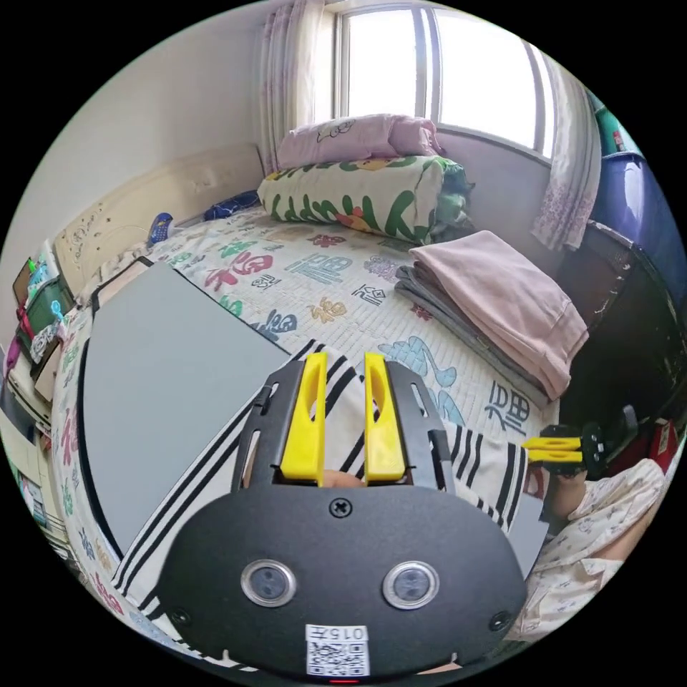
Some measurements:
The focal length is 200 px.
Relative to the camera, is the surface at (412, 179) farther off than the surface at (282, 412)? (Y/N)

Y.

depth of the surface at (238, 255)
Give it in cm.

59.2 cm.

Say the depth of the surface at (464, 305). Give it in cm.

34.1 cm.

In terms of distance from the camera, does the surface at (338, 290) exceed the surface at (219, 222)? (Y/N)

N.

Give me the depth of the surface at (166, 341). Give it in cm.

32.7 cm.

Distance from the surface at (166, 341) to the surface at (219, 222), in cm?

119.1 cm.

